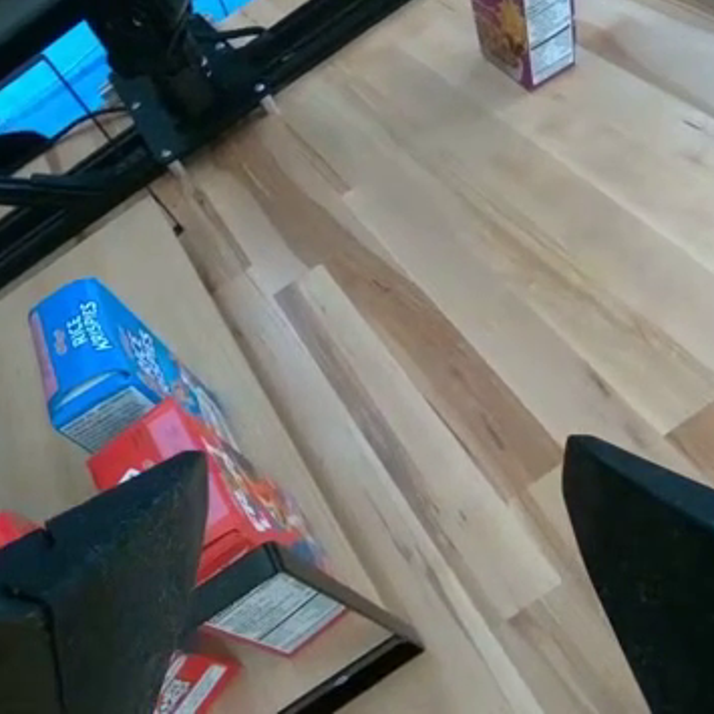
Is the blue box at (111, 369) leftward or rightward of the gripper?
Left

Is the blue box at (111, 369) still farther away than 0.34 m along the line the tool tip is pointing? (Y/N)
N

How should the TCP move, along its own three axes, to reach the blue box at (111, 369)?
0.100 m left, 0.047 m down, 0.158 m forward

